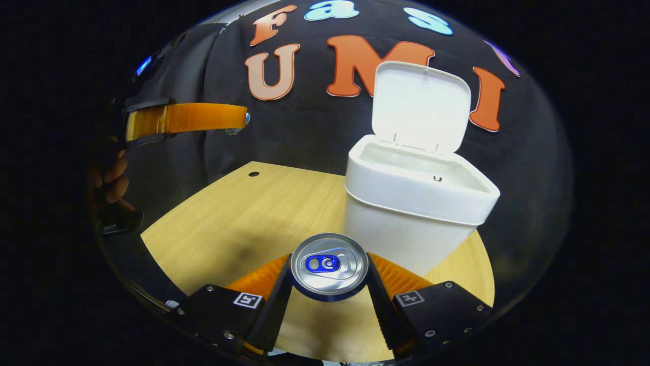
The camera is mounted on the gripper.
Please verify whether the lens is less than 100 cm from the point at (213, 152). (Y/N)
Y
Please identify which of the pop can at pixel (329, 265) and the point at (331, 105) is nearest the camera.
It's the pop can at pixel (329, 265).
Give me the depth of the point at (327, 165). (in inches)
Maybe 26.2 in.
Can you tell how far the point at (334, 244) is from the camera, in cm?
Depth: 12.7 cm.
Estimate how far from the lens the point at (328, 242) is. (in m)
About 0.128 m from the camera.
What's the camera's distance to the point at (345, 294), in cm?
It's about 9.6 cm away.
